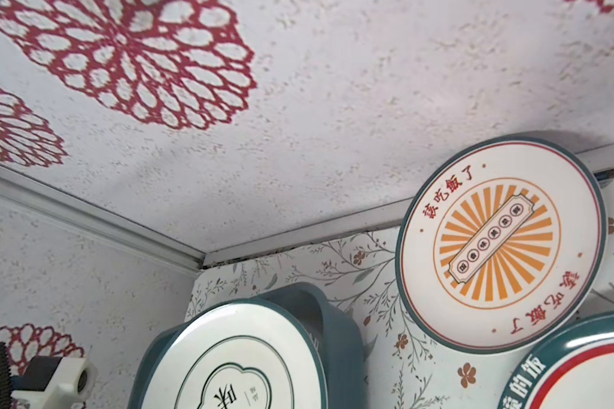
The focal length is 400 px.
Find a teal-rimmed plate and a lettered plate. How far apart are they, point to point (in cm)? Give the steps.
Teal-rimmed plate: pixel (236, 383), depth ~ 38.2 cm
Lettered plate: pixel (504, 226), depth ~ 34.2 cm
Gap in the image plane ~ 27.8 cm
Depth gap = 38.2 - 34.2 = 4.0 cm
Straight-line distance = sqrt(gap in the image plane**2 + depth gap**2) = sqrt(27.8**2 + 4.0**2) = 28.1 cm
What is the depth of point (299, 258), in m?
0.518
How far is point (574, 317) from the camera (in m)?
0.286
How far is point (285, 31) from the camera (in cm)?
29.5
